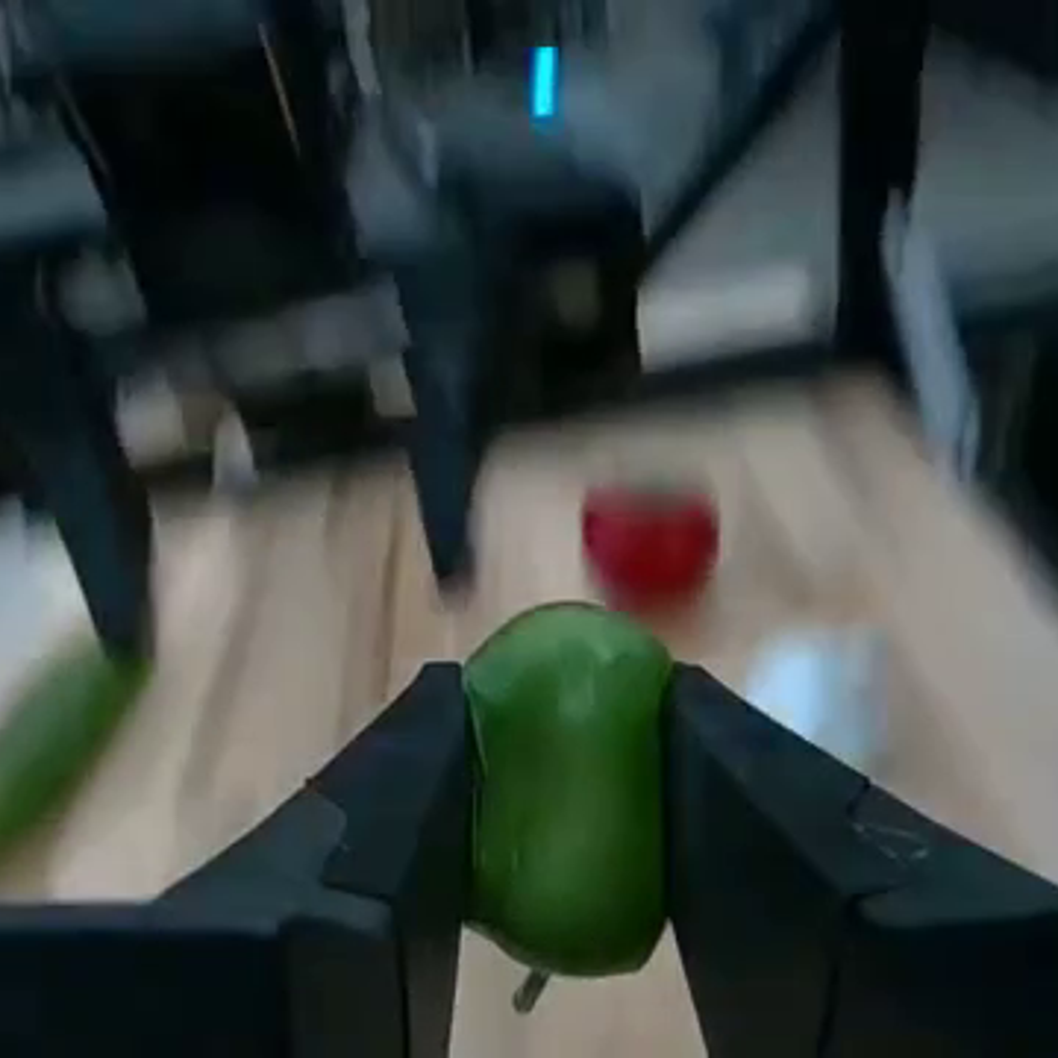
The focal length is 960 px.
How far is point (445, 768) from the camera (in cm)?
7.9
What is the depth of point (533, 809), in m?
0.090
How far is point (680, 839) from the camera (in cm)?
8.9
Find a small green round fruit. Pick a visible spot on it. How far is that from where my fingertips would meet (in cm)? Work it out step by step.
Where the fingertips would meet: at (561, 704), depth ≈ 11.0 cm
Small green round fruit: at (559, 780), depth ≈ 9.0 cm
Ahead = object depth - fingertip depth = 9.0 - 11.0 = -2.0 cm
Right of the fingertips ≈ -0.2 cm
Down from the fingertips ≈ 0.4 cm
Straight-line distance = √(ahead² + right² + down²) = √((-2.0)² + (-0.2)² + 0.4²) = 2.0 cm
